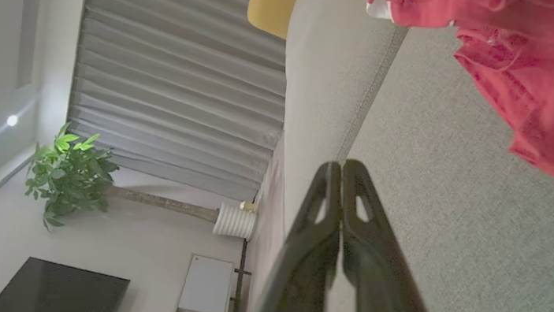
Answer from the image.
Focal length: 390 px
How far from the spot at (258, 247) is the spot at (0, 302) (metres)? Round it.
1.7 m

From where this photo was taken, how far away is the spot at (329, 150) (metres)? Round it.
0.7 m

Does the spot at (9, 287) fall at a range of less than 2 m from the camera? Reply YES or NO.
NO

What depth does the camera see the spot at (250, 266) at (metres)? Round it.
3.3 m

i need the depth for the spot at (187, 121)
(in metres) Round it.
4.3 m

